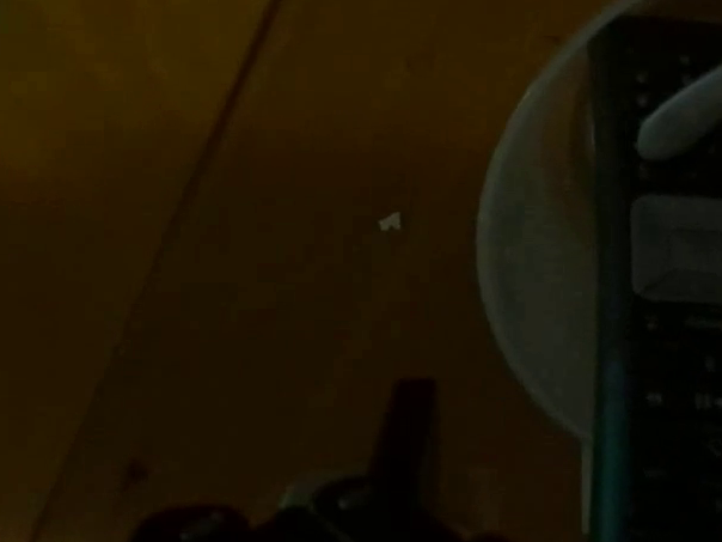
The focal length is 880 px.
how far is the point at column 182, row 409 from the remote control @ column 709, row 364 in real life Approximately 23.4 centimetres.
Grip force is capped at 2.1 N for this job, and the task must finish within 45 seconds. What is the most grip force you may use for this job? 2.1 N
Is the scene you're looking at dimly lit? Yes, it is quite dark.
Estimate how far from the lens the point at column 221, row 47 is. Approximately 31.2 centimetres.
How far does the camera sit from the remote control @ column 709, row 364? Approximately 18.8 centimetres.
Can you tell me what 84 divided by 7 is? 12
the depth at the point at column 182, row 409? Approximately 36.6 centimetres.
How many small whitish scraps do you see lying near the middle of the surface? There is one.
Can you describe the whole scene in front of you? I'm looking at a dimly lit brown surface with a thin dark line running across it at a slant. On the right, a dark remote with pale markings overlaps a pale, rounded object, and a tiny whitish scrap lies near the middle. Dark shapes that are probably part of my gripper show along the bottom edge.
